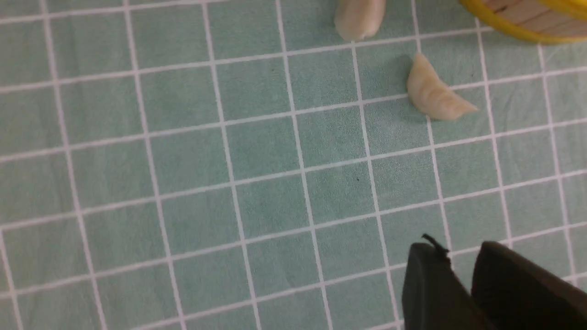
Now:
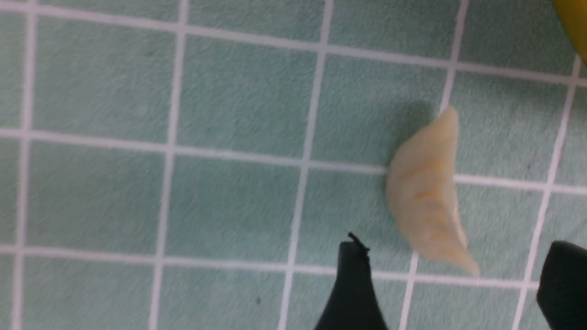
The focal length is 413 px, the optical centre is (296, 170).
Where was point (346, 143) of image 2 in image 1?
[378, 87]
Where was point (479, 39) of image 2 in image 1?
[426, 21]
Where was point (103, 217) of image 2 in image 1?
[274, 152]
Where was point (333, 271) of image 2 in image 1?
[391, 154]
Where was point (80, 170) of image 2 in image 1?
[258, 132]
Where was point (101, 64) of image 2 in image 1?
[256, 79]
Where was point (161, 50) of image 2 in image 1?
[281, 65]
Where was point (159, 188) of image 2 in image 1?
[296, 132]
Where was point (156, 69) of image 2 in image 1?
[281, 75]
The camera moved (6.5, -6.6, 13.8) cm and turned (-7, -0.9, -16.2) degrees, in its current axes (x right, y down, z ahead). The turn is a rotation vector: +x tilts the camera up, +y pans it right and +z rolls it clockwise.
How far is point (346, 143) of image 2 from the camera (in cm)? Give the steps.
In image 1: (378, 87)
Lens distortion: small
Without the rotation = (378, 87) rotated by (7, 0.9, 16.2) degrees = (415, 62)
Shift in y = 62 - 143 = -81 px
Pixels from centre = 62 - 170 = -108 px
Depth = (focal length * move down - pixels from centre * move ahead) / shift = (413 * (-6.6) - (-108) * 13.8) / (-81) = (-2725.8 - (-1490.4)) / (-81) = -1235.4 / (-81) = 15.3 cm
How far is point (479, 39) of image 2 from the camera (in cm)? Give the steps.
In image 1: (426, 21)
Lens distortion: small
Without the rotation = (426, 21) rotated by (7, 0.9, 16.2) degrees = (485, 7)
Shift in y = 7 - 39 = -32 px
Pixels from centre = 7 - 170 = -163 px
Depth = (focal length * move down - pixels from centre * move ahead) / shift = (413 * (-6.6) - (-163) * 13.8) / (-32) = (-2725.8 - (-2249.4)) / (-32) = -476.4 / (-32) = 14.9 cm
